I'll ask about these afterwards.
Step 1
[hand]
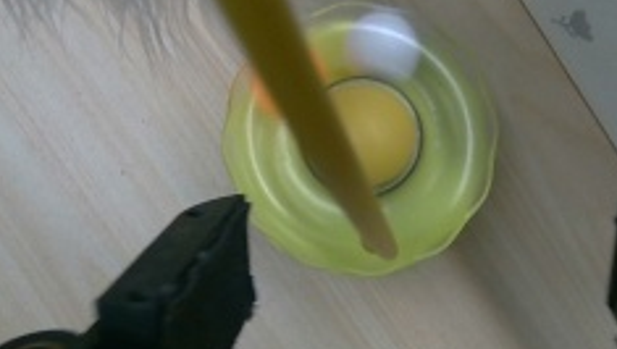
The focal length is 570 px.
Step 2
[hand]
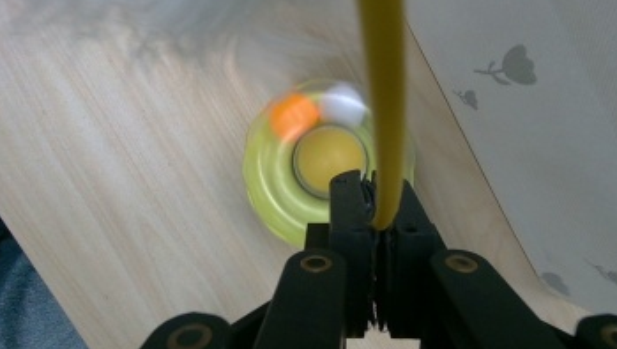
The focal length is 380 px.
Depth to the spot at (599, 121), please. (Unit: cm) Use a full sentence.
The spot at (599, 121) appears at a camera distance of 13.9 centimeters.

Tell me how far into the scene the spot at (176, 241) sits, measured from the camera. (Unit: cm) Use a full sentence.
The range from the camera to the spot at (176, 241) is 23.4 centimeters.

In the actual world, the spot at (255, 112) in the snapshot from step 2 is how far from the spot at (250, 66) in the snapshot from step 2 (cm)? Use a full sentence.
The Euclidean distance from the spot at (255, 112) in the snapshot from step 2 to the spot at (250, 66) in the snapshot from step 2 measures 2.8 centimeters.

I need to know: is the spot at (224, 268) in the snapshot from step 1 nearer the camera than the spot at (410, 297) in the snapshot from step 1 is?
yes

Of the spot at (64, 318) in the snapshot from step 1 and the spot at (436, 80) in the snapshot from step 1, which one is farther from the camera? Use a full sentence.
Of the spot at (436, 80) in the snapshot from step 1 and the spot at (64, 318) in the snapshot from step 1, the one sitting further away is the spot at (64, 318) in the snapshot from step 1.

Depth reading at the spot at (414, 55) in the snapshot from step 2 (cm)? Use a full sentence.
The distance between the lens and the spot at (414, 55) in the snapshot from step 2 is 24.3 centimeters.

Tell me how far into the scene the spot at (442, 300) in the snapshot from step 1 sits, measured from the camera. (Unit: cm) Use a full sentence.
The spot at (442, 300) in the snapshot from step 1 is at a depth of 22.2 centimeters.

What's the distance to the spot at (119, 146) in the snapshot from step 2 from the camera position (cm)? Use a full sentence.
From the lens, the spot at (119, 146) in the snapshot from step 2 is about 23.2 centimeters away.

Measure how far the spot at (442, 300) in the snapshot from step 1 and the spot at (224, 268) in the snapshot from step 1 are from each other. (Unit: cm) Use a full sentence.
The straight-line distance between the spot at (442, 300) in the snapshot from step 1 and the spot at (224, 268) in the snapshot from step 1 is 15.2 centimeters.

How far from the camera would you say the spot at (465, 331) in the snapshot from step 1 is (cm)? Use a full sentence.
The estimated depth of the spot at (465, 331) in the snapshot from step 1 from the camera is 22.1 centimeters.

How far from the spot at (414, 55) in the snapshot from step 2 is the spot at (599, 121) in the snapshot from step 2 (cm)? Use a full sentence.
The spot at (599, 121) in the snapshot from step 2 and the spot at (414, 55) in the snapshot from step 2 are 12.6 centimeters apart.

